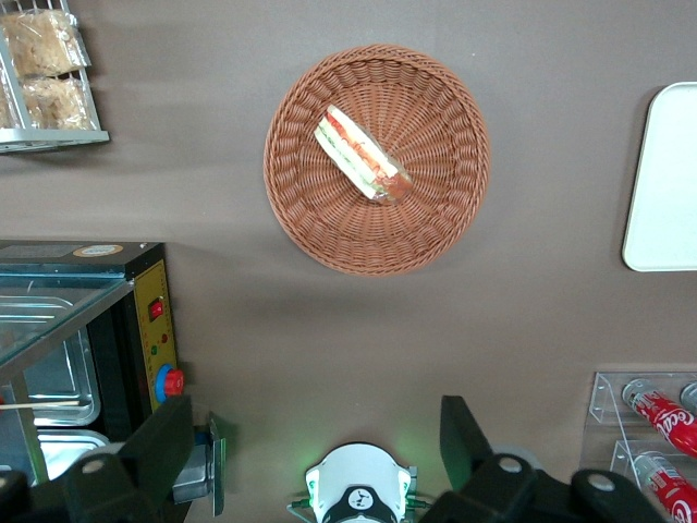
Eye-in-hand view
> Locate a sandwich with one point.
column 359, row 153
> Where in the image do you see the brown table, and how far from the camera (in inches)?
column 545, row 305, 26.2 inches
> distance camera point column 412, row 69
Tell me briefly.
Roughly 20.4 inches from the viewpoint.
